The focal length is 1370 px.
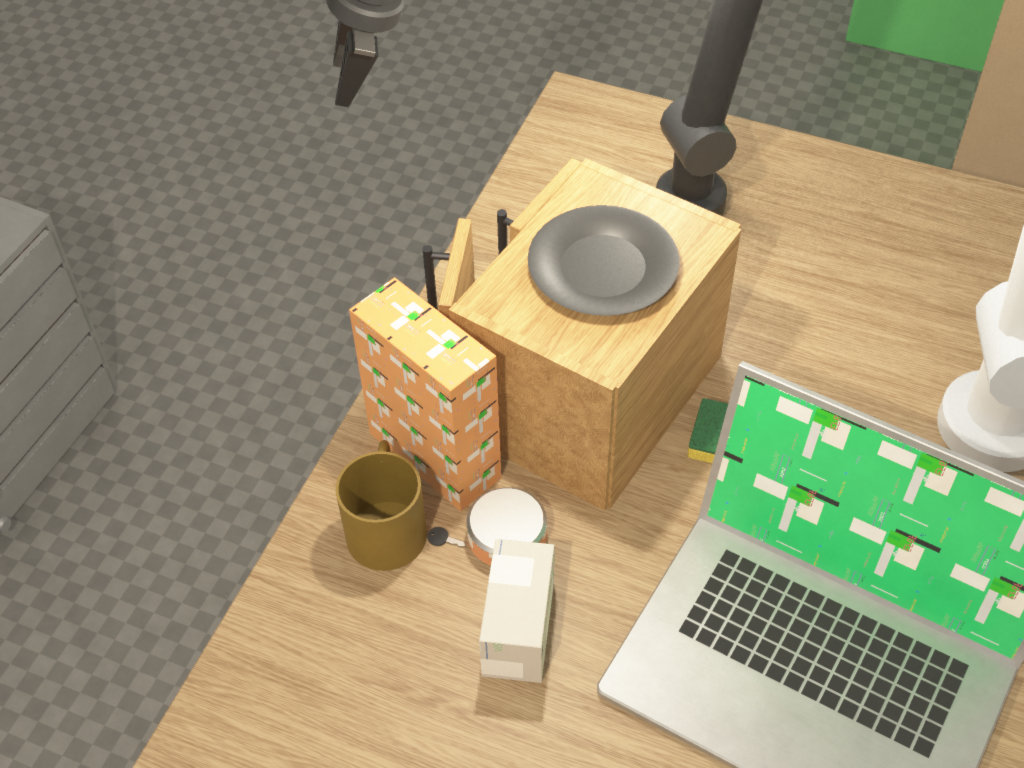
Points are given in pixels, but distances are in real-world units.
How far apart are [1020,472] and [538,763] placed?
2.057 ft

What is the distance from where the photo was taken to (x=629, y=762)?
1309 mm

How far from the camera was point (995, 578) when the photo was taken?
130.3 cm

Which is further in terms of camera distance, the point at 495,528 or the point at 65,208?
the point at 65,208

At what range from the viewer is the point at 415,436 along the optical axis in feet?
4.780

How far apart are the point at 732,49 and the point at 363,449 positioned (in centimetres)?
61.5

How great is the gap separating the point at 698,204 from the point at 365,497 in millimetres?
580

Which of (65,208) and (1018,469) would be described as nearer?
(1018,469)

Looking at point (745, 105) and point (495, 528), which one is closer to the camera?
point (495, 528)

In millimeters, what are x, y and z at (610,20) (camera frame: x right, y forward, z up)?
(245, 3414, 904)

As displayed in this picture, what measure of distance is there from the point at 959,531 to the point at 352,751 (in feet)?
2.018

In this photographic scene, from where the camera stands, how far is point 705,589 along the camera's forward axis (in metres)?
1.409

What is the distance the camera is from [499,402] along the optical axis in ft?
4.775

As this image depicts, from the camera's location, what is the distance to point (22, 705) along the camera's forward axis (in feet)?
7.542

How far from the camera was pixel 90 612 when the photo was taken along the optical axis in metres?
2.406

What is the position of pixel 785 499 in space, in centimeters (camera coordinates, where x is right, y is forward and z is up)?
(27.6, 138.6, -11.7)

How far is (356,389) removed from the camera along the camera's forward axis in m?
2.704
